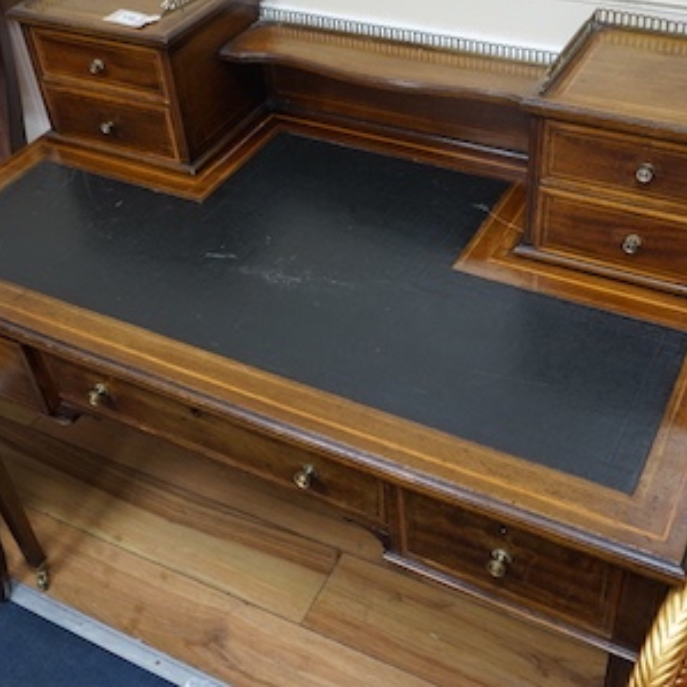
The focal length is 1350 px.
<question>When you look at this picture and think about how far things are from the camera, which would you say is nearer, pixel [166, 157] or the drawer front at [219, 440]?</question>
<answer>The drawer front at [219, 440].</answer>
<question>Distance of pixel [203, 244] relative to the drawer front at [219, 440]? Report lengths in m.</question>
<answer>Approx. 0.25 metres.</answer>
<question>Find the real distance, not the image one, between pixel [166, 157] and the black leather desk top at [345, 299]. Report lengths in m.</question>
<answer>Approx. 0.41 metres.</answer>
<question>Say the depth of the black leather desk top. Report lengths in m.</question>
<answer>Approx. 1.58 metres.</answer>
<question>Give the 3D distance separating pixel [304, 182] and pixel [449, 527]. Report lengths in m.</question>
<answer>Approx. 0.55 metres.</answer>
